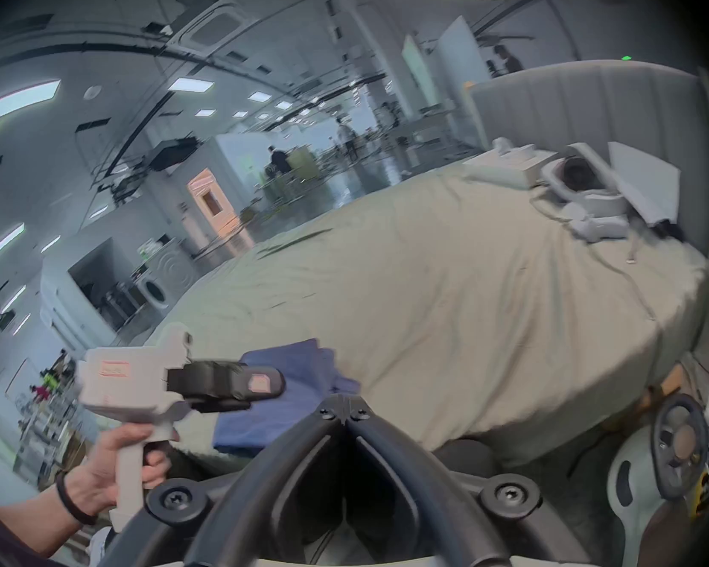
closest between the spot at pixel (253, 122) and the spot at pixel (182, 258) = the spot at pixel (182, 258)
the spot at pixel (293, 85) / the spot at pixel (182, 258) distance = 20.6 feet
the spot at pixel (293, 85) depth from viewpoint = 18.0 feet
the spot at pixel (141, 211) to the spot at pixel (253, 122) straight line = 14.6 feet
